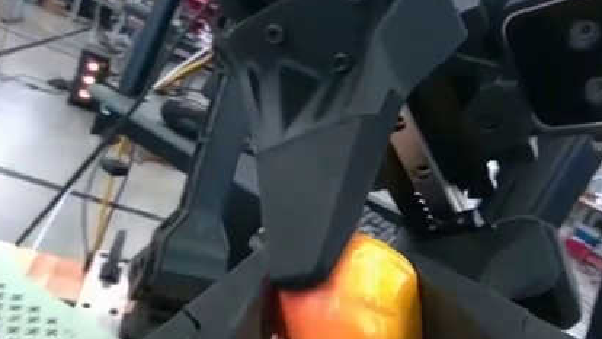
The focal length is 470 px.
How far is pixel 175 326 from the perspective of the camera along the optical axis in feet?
0.225

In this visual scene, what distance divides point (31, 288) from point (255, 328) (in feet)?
1.053

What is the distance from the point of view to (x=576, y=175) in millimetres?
514

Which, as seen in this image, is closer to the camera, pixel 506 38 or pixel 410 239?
pixel 506 38

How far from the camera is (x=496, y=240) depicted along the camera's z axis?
0.149 m

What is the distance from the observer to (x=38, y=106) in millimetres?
3372

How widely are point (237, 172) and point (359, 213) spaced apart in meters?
0.713

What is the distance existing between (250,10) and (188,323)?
0.323 ft

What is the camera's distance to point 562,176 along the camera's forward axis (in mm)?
515

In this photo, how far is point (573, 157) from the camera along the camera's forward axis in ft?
1.675

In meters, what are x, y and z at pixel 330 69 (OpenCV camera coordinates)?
(0.008, -0.026, 0.123)

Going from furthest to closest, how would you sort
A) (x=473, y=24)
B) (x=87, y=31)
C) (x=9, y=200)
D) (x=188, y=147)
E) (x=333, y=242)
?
(x=87, y=31) → (x=9, y=200) → (x=188, y=147) → (x=473, y=24) → (x=333, y=242)

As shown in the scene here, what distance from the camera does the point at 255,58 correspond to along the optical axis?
129mm

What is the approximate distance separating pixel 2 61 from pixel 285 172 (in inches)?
176.45

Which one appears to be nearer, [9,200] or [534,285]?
[534,285]

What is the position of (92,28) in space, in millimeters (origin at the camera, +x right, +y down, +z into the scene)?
(-2169, -1462, 4918)

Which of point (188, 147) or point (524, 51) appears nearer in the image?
point (524, 51)

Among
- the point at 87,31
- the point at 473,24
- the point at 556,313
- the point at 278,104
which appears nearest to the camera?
the point at 278,104

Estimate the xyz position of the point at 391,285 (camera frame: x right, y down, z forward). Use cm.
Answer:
(1.7, 2.1, 8.5)

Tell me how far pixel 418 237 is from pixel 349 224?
91 mm

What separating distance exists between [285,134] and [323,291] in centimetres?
3.8

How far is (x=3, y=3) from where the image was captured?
4.558 m

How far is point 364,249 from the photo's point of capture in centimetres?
9.1
